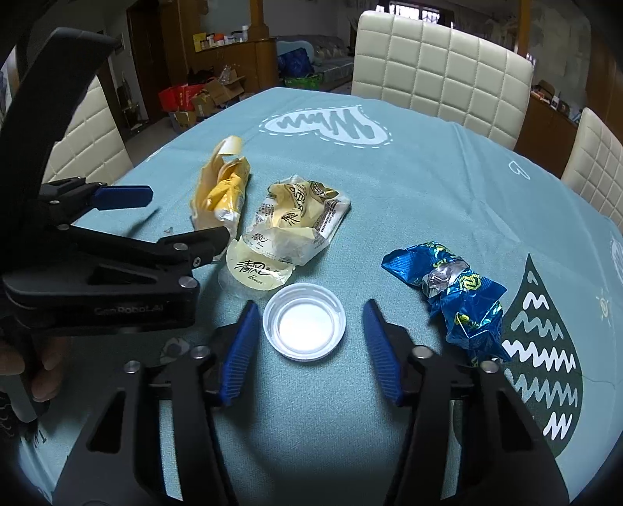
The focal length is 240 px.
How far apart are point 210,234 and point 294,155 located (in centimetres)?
13.9

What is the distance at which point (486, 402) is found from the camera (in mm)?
45

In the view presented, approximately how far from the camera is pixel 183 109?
1809mm

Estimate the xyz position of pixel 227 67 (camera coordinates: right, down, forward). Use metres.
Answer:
(-0.748, -1.635, 1.605)

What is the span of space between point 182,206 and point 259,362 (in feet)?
0.483

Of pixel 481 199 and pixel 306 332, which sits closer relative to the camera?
pixel 306 332

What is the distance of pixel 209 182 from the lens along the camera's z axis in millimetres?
161

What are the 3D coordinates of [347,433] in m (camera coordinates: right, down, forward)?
(0.017, 0.085, 0.087)

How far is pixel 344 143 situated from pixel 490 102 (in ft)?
1.274

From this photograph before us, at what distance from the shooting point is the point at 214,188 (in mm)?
158

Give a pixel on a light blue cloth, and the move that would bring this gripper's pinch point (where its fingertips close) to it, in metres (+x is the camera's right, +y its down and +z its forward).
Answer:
(447, 187), offset (0.130, -0.096, 0.069)

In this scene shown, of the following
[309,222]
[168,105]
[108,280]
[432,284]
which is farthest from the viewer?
[168,105]

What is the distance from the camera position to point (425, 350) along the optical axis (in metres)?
0.075

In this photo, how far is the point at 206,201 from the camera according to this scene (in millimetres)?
150

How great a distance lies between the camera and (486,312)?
0.084 m

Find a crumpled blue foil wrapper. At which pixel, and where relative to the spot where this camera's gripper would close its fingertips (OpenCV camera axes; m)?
(451, 288), offset (0.069, -0.017, -0.025)

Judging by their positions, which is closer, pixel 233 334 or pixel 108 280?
pixel 108 280

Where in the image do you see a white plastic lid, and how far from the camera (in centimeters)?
(304, 320), 11.8 centimeters

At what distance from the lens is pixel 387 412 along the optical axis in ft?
0.303

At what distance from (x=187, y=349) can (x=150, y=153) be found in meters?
2.588
